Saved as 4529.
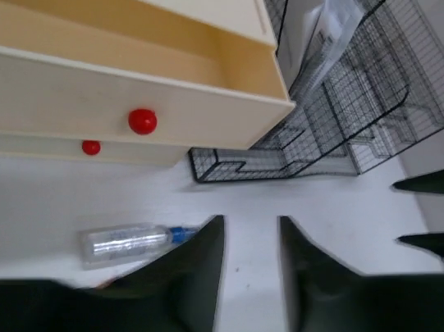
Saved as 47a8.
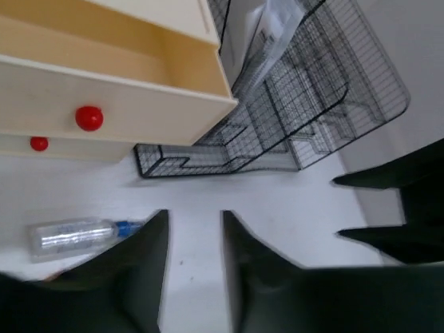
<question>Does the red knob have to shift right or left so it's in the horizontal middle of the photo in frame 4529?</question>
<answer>Right</answer>
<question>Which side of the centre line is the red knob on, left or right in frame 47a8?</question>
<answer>Left</answer>
